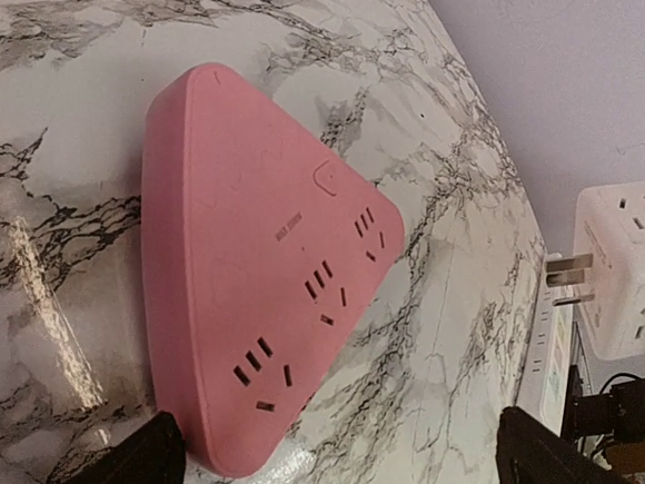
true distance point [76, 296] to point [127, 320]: 2.0 centimeters
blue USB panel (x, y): not in frame
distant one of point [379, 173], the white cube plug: point [379, 173]
